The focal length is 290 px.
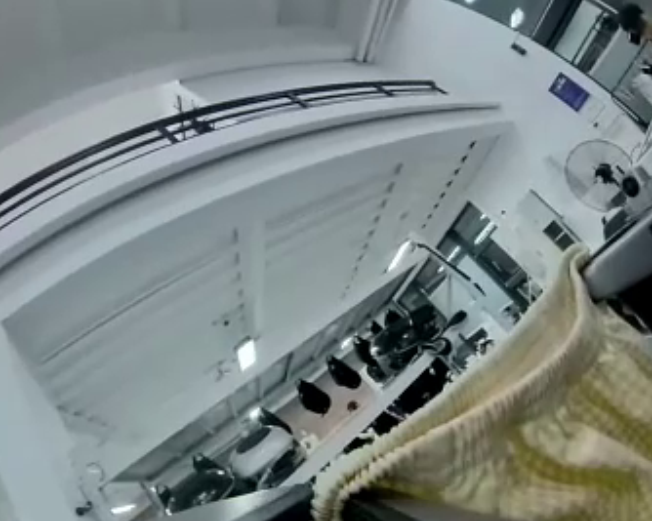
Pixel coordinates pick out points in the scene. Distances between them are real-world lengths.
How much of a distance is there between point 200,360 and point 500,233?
4539 mm

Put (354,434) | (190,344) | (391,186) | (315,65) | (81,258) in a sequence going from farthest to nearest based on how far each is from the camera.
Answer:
(315,65) → (391,186) → (190,344) → (81,258) → (354,434)

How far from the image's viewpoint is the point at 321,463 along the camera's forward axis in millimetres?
883

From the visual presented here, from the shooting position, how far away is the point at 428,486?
0.08 m

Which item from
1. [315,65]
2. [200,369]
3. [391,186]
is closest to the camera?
[200,369]

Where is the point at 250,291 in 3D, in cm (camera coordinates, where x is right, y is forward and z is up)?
(-66.0, 255.2, -26.0)

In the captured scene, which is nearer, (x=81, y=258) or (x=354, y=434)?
(x=354, y=434)

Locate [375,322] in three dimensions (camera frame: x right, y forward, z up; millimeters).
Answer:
(371, 2132, -452)

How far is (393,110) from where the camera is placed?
2.51 metres

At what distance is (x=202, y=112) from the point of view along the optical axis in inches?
96.32

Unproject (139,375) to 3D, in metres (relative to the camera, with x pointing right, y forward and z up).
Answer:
(-1.710, 2.264, -0.969)

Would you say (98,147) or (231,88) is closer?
(98,147)

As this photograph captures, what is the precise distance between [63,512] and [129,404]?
2250 millimetres

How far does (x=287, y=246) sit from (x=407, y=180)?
1.72 meters

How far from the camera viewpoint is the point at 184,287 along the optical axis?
2.10 metres

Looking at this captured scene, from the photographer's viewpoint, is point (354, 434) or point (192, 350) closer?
point (354, 434)

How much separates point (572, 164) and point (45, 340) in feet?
18.54

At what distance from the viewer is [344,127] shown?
227.0 cm

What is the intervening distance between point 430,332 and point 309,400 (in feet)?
2.63

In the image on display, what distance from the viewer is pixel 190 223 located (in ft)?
4.86

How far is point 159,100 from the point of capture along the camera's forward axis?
3.13 m

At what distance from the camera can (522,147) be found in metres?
3.88

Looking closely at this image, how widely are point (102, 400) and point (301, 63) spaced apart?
493.9 centimetres
